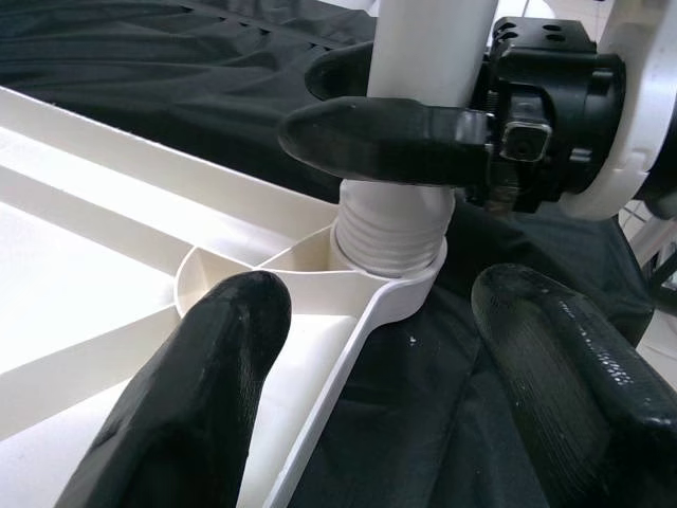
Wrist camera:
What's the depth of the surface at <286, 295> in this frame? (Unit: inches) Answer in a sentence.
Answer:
Measured from the camera, the surface at <286, 295> is 4.1 inches away.
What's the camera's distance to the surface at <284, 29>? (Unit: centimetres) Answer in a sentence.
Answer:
The surface at <284, 29> lies at roughly 41.7 centimetres from the camera.
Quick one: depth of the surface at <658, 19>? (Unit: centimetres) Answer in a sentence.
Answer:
The surface at <658, 19> appears at a camera distance of 11.3 centimetres.
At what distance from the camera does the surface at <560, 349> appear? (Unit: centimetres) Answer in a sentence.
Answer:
The estimated depth of the surface at <560, 349> from the camera is 6.6 centimetres.
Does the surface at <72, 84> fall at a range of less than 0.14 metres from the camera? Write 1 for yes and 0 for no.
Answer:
0
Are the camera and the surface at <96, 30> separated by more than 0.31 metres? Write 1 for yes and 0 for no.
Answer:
1
